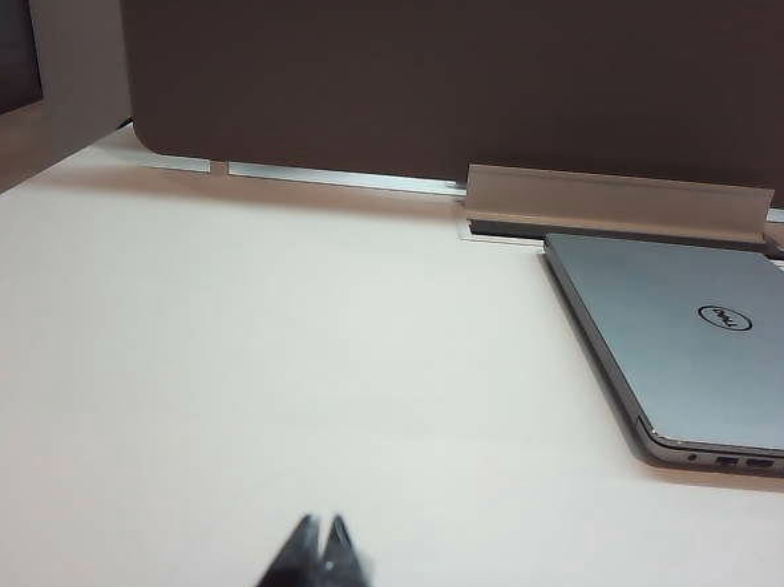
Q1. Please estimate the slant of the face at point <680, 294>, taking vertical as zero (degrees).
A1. 89°

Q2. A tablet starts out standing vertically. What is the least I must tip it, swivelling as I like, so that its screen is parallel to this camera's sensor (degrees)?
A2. 26°

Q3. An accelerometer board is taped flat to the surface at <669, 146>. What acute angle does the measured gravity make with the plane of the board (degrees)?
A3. 4°

